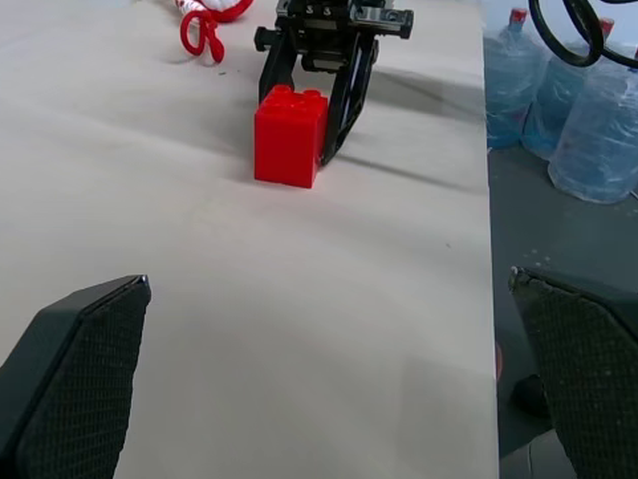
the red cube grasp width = 3.5 cm
